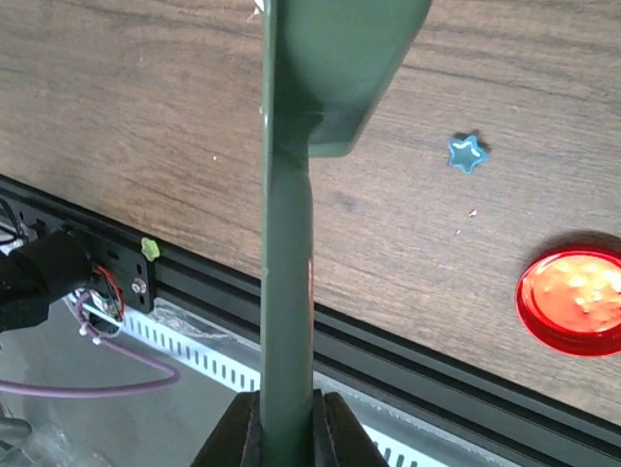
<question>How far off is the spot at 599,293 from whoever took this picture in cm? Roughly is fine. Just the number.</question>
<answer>27</answer>
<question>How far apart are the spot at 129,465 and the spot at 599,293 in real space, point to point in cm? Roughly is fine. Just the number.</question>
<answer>62</answer>
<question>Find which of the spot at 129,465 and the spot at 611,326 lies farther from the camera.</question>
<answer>spot at 129,465</answer>
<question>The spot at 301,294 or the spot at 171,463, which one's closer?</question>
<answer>spot at 301,294</answer>
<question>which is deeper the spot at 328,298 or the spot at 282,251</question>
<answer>spot at 328,298</answer>
